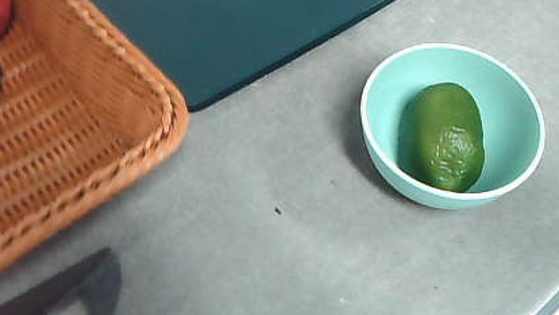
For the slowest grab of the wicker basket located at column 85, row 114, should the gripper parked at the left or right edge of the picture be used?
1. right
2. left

1

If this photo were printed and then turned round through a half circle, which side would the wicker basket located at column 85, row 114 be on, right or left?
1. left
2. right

2

